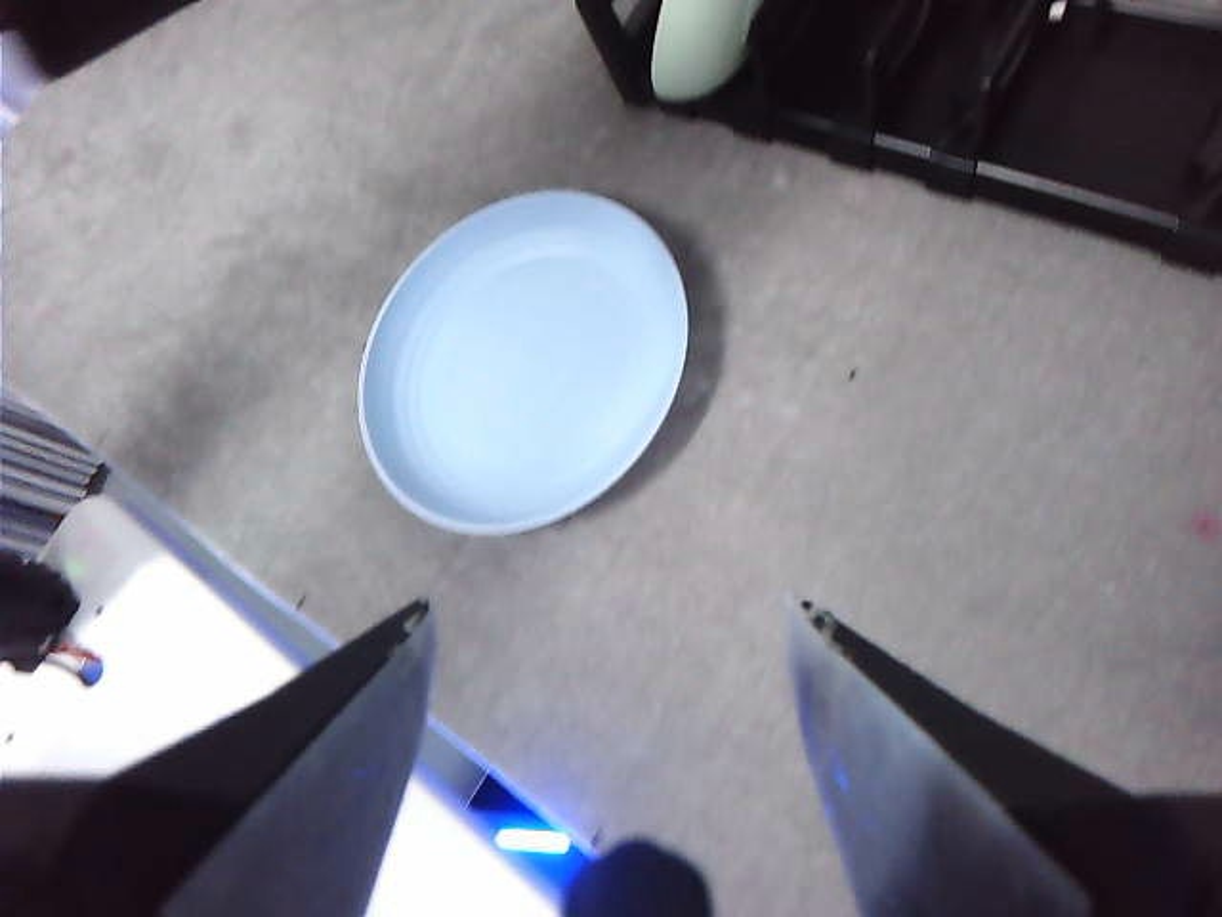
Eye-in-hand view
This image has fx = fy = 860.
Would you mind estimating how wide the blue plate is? 201 millimetres.
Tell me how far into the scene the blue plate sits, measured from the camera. 498 millimetres.
